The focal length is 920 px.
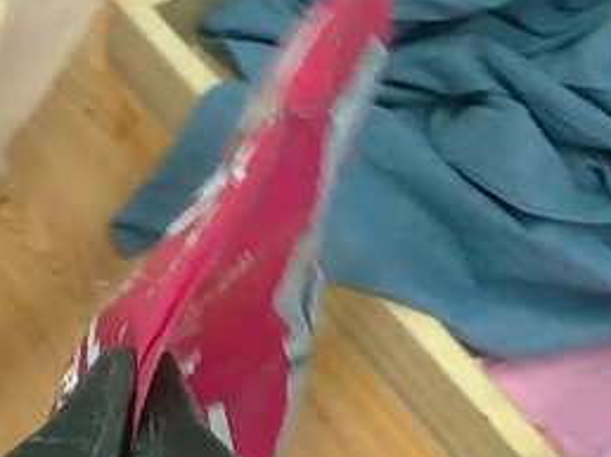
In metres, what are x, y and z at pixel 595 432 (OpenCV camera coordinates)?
(0.142, 0.101, 0.476)

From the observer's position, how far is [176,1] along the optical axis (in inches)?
19.27

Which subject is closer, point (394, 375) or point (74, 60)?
point (394, 375)

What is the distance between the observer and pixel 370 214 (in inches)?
18.10

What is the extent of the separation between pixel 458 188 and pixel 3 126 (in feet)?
0.768

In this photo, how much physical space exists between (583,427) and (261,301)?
349 millimetres

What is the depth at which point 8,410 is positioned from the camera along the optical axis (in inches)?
15.90

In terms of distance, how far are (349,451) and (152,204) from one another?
0.155 metres

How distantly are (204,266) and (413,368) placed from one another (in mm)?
306

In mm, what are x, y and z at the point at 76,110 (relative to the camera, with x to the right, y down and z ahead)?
(-125, -65, 493)

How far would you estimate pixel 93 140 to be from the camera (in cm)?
48.7

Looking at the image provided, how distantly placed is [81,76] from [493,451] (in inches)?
11.40

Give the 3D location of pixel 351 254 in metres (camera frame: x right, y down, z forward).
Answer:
(0.020, 0.012, 0.439)

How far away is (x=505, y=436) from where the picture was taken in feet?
1.371

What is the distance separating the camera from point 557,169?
46.0 cm

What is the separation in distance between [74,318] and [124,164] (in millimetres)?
94

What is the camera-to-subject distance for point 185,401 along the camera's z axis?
116 millimetres

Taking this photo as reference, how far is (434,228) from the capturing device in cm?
47.7

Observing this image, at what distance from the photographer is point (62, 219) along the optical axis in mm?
459
